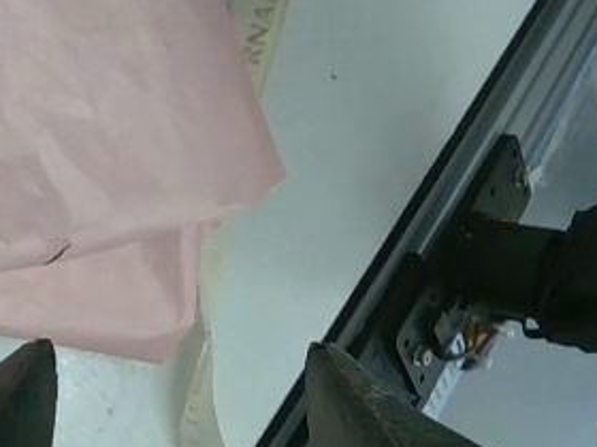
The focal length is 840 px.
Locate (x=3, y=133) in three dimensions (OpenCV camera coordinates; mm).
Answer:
(-88, -27, 243)

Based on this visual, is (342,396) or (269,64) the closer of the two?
(342,396)

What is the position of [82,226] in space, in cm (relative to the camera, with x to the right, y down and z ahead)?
(-7.0, 0.1, 26.4)

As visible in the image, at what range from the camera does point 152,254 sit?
0.319 m

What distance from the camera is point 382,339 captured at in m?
0.533

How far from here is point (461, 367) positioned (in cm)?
63.8

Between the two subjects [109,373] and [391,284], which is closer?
[109,373]

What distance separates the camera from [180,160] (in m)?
0.288

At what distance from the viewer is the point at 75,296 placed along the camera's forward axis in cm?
28.9

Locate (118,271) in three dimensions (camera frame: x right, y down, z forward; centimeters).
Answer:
(-6.7, 1.8, 30.6)

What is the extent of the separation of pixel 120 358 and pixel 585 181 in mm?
549

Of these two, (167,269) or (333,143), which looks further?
(333,143)

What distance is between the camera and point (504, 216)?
25.14 inches

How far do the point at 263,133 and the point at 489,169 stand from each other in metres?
0.320

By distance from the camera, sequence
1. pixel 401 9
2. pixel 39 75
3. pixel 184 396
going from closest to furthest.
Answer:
pixel 39 75
pixel 184 396
pixel 401 9

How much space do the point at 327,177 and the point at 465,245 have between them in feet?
0.487

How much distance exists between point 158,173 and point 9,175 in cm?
5.3

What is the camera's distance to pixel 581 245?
533 mm

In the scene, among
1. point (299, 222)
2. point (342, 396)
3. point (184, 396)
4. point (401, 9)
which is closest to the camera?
point (342, 396)

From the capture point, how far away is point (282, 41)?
0.421 metres

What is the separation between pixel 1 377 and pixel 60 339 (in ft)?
0.615

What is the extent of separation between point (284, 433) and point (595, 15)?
468 mm

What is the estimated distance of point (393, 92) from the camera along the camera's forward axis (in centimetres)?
51.3
